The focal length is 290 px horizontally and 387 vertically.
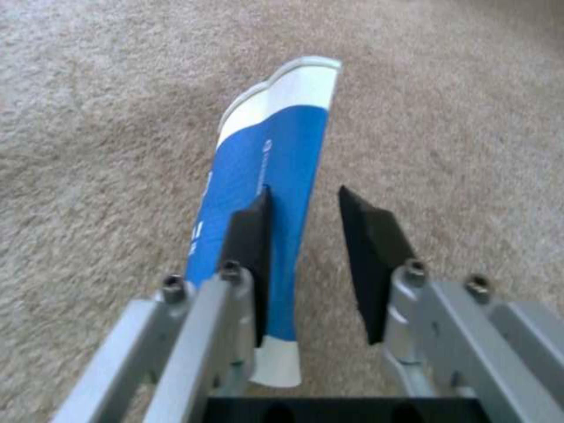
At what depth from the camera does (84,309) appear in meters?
0.145

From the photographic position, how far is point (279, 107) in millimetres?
147

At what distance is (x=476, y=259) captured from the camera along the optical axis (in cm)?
19.9

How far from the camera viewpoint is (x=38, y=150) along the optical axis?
19.9 centimetres

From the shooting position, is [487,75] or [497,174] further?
[487,75]

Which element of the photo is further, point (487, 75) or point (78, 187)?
point (487, 75)

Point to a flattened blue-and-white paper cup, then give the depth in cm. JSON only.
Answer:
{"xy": [276, 158], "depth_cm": 14.1}

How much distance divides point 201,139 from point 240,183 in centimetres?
9.6

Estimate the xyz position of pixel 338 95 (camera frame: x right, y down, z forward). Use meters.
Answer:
(0.056, -0.088, 0.288)

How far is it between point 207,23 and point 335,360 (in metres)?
0.312

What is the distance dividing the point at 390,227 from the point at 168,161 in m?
0.167

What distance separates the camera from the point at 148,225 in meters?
0.179

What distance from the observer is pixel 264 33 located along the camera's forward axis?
0.335 meters

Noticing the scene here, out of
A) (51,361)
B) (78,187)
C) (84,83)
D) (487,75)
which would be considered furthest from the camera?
(487,75)

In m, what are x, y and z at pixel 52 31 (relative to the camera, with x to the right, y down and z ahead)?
(-0.231, -0.136, 0.285)

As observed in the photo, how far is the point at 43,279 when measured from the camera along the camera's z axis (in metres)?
0.151

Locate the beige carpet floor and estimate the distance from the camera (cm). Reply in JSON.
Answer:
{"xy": [106, 117], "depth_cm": 22.7}

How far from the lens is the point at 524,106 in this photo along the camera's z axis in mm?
320

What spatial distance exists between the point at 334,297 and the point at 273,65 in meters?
0.207
